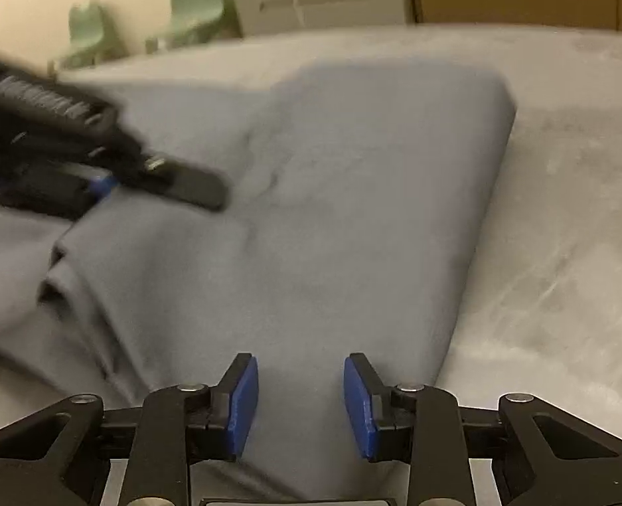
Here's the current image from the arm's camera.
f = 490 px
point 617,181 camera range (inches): 8.6
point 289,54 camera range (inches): 19.4
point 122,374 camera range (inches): 5.9
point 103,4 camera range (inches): 84.6
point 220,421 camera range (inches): 3.5
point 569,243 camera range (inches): 7.6
